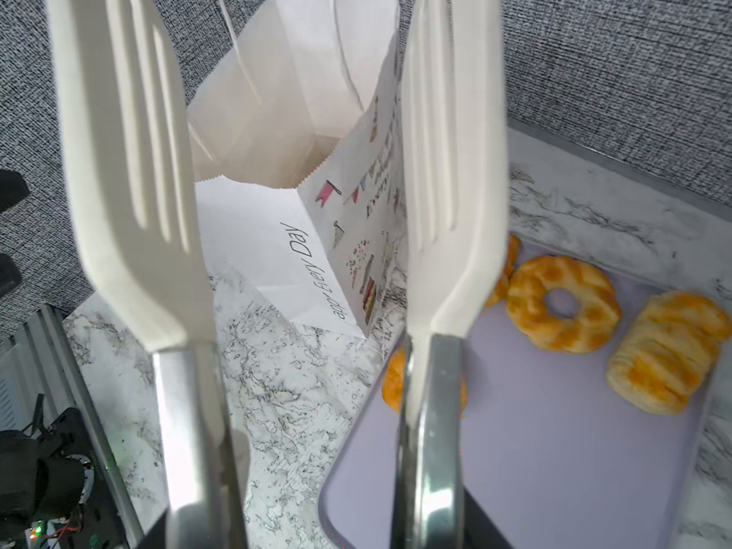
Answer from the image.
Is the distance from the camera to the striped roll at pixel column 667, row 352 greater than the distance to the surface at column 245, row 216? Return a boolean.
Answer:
true
